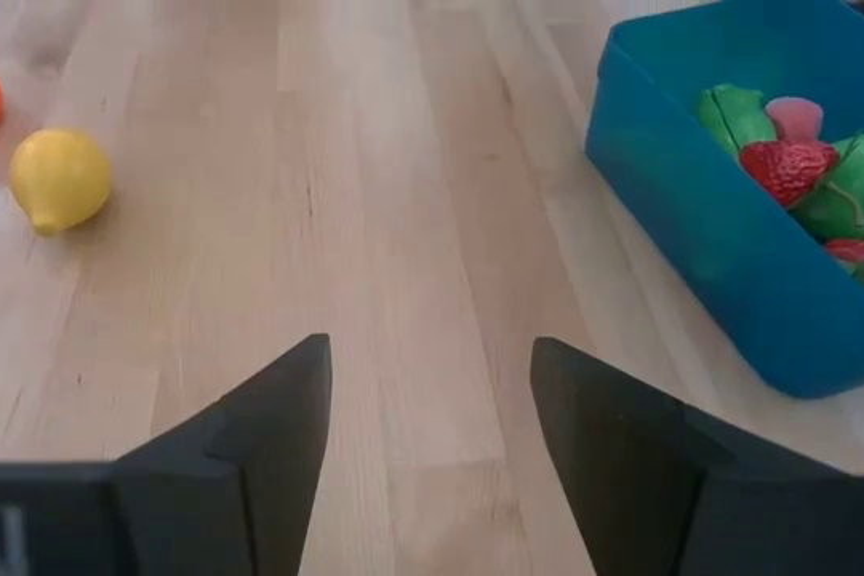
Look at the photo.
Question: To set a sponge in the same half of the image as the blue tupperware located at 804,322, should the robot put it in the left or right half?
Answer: right

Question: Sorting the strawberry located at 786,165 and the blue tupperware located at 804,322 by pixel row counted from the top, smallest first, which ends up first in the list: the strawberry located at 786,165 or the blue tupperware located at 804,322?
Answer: the strawberry

